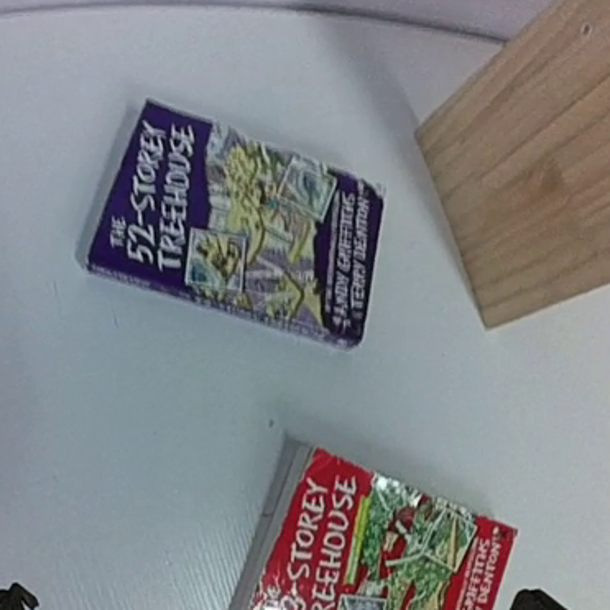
Can u tell how long the purple book at 226,221 is
Measure in centimeters. Use a full sentence.
In real life, the purple book at 226,221 is about 19.3 centimetres long.

Depth of the purple book at 226,221 from the viewer (centimeters)? Use a full sentence.
The distance from the camera to the purple book at 226,221 is 37.6 centimetres.

